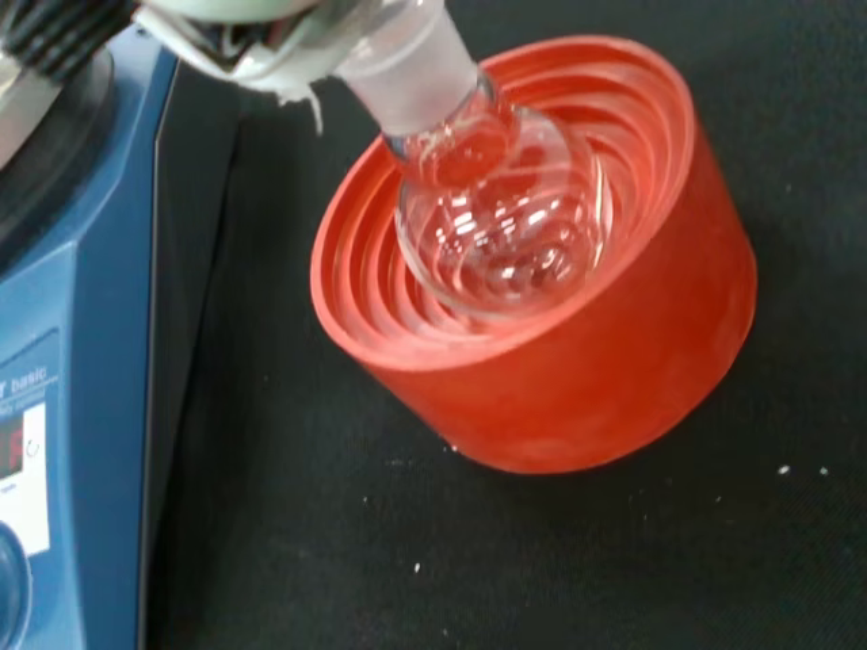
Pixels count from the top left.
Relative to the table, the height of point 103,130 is 2.3 inches.
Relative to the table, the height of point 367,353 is 1.9 inches.
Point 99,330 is 1.8 inches above the table.
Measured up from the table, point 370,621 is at 0.0 inches.
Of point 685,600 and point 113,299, point 113,299 is higher.
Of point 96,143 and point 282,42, point 96,143 is lower.
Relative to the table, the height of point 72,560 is 1.3 inches.
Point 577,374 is 1.3 inches above the table.
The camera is 6.3 inches above the table.
